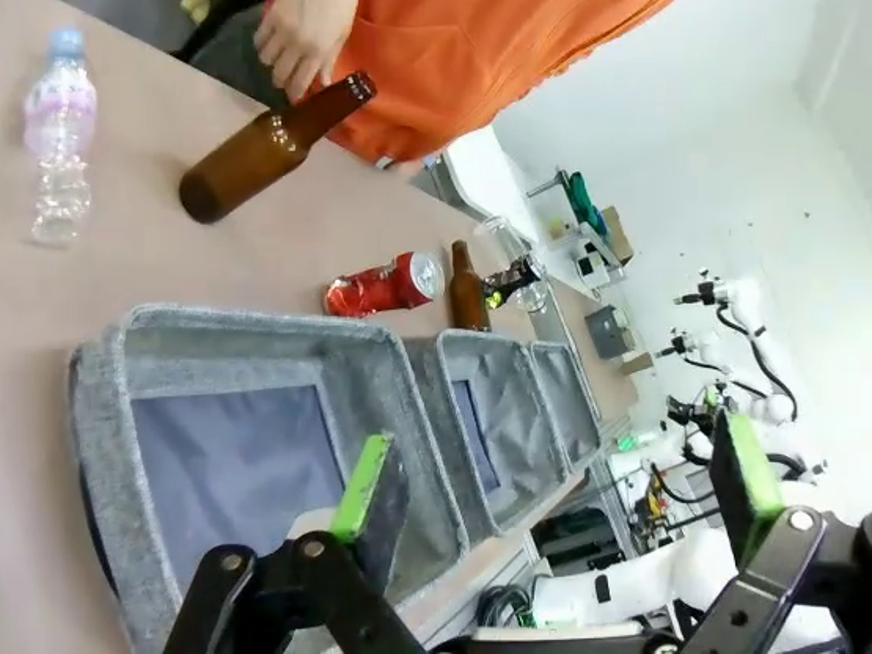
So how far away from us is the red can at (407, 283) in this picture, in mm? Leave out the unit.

535

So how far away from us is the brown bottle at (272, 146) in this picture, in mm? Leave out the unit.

421

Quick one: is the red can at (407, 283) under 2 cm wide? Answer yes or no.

No.

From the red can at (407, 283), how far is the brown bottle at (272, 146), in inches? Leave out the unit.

7

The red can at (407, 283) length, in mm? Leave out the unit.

129

